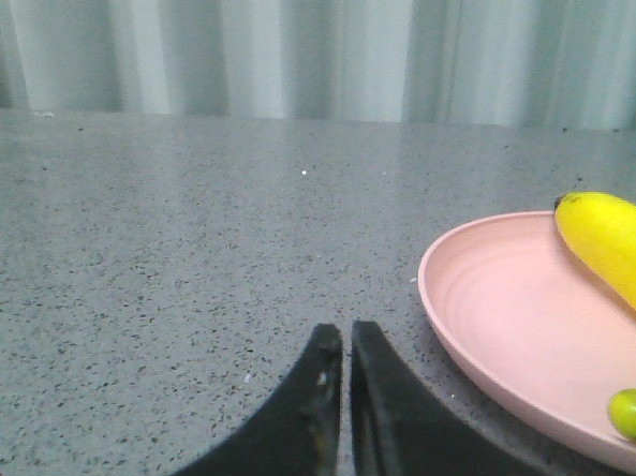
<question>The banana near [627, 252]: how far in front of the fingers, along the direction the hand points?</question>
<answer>14.2 centimetres</answer>
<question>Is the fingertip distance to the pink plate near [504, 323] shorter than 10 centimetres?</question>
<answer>no</answer>
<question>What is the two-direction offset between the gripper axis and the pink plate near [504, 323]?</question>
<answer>right by 8.3 centimetres, then down by 6.3 centimetres</answer>
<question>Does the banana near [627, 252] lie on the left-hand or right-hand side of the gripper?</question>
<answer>right</answer>
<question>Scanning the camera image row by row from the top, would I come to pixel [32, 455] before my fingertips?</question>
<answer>no</answer>
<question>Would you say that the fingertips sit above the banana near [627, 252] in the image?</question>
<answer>no</answer>
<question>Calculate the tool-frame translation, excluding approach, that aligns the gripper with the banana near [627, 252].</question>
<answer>right by 14.1 centimetres, then down by 2.7 centimetres</answer>
